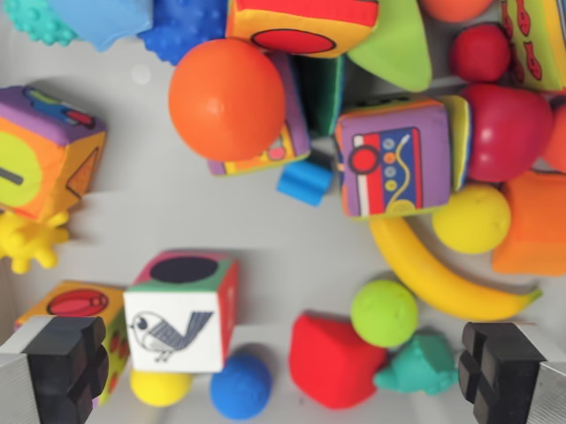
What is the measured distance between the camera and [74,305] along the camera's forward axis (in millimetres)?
419

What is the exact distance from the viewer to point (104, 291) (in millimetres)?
446

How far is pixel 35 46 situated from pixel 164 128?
0.126 meters

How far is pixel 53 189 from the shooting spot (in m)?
0.351

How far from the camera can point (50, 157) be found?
34.0 centimetres

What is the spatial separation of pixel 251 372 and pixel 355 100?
27.5 centimetres

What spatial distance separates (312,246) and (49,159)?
23.6 centimetres

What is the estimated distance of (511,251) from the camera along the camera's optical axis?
1.303ft

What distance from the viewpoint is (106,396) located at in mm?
412

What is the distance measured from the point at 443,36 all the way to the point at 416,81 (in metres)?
0.088

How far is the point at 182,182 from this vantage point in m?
0.421

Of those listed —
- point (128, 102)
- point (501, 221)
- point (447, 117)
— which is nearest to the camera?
point (447, 117)

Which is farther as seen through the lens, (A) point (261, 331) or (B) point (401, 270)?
(A) point (261, 331)

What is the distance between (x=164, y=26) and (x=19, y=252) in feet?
0.767

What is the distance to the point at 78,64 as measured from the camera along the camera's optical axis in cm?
39.2

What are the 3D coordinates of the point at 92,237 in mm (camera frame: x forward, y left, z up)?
(441, 193, -23)

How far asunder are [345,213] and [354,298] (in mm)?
134

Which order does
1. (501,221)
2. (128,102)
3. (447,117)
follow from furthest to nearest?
1. (128,102)
2. (501,221)
3. (447,117)

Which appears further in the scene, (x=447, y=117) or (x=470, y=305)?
(x=470, y=305)

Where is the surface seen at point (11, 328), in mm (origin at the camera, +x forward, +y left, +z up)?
(451, 278, -115)

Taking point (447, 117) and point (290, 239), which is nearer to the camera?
point (447, 117)

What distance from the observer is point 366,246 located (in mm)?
434

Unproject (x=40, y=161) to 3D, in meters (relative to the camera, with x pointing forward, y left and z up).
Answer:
(0.341, 0.189, 0.040)
